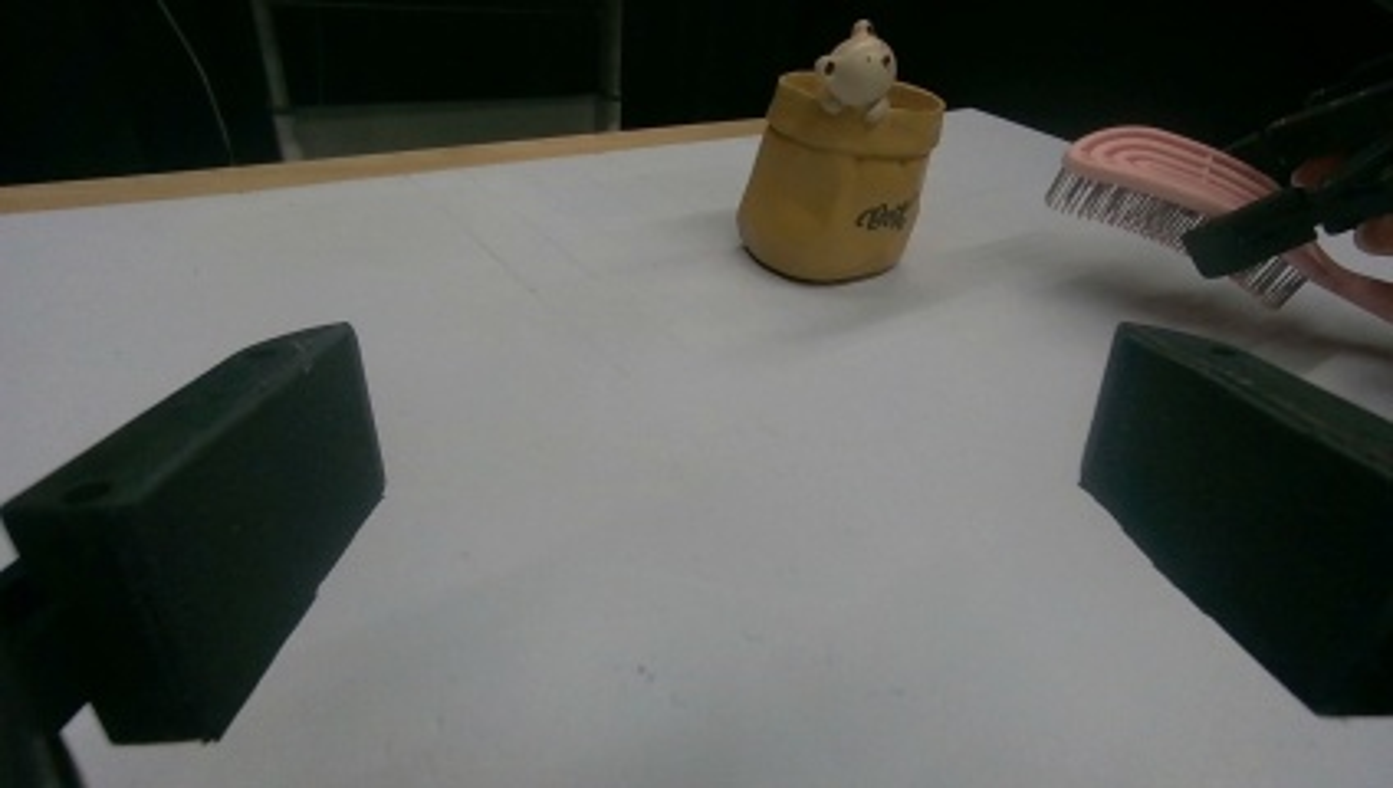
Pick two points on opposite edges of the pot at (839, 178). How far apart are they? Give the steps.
Real size: about 7.3 cm
Edge pixels: (807, 280), (857, 113)
Size in pixels = sqrt((857 - 807)^2 + (280 - 113)^2) = 174 px
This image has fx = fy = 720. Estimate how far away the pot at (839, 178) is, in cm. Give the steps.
Distance from the camera = focal length * real size / size in pixels = 720 * 7.3 / 174 = 30.2 cm
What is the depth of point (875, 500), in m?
0.213
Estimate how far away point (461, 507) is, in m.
0.193
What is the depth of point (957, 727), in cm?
15.6
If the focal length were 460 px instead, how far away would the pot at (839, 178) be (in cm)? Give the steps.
Distance from the camera = focal length * real size / size in pixels = 460 * 7.3 / 174 = 19.3 cm
